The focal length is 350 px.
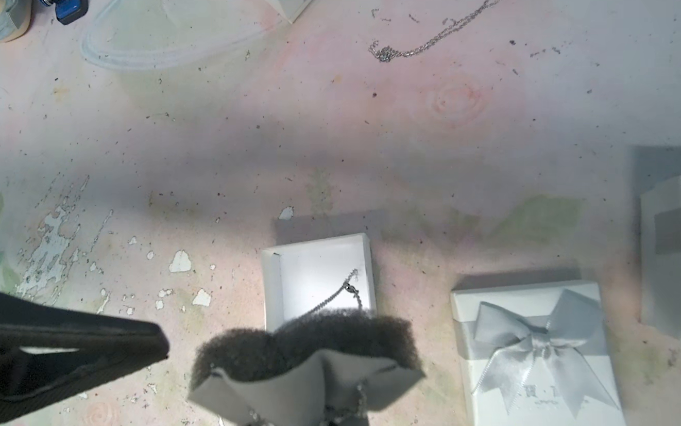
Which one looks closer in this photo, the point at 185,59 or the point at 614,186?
the point at 614,186

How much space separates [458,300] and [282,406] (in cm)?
16.9

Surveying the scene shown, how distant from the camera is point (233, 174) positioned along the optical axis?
284 mm

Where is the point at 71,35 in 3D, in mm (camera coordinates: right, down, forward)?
(-290, -178, 345)

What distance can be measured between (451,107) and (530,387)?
0.17 m

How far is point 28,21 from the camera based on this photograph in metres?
0.35

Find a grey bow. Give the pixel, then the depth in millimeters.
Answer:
(540,343), 207 millimeters

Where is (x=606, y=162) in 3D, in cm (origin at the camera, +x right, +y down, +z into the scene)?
(16.3, -2.9, 23.9)

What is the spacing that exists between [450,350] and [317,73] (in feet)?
0.71

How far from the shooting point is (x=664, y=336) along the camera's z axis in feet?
0.72

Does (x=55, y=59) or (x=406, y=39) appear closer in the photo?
(x=406, y=39)

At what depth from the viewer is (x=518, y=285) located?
235 mm

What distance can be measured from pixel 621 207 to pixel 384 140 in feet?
0.49

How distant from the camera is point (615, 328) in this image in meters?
0.22

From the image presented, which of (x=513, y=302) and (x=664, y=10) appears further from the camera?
(x=664, y=10)

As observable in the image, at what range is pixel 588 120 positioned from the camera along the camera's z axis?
0.24m

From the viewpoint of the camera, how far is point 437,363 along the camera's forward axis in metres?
0.24

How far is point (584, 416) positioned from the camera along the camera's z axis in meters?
0.20
